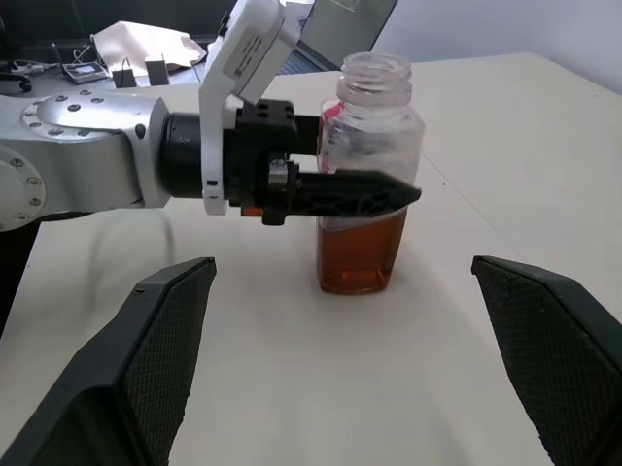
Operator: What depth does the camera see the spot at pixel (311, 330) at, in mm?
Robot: 264 millimeters
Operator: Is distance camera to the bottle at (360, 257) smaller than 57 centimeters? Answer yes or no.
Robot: yes
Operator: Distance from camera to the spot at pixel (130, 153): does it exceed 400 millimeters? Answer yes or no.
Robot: no
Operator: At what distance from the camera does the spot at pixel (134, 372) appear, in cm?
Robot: 6.0 centimeters
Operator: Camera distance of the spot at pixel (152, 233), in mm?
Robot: 326 millimeters
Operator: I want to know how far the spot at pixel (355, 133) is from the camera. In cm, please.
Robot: 20.8 centimeters
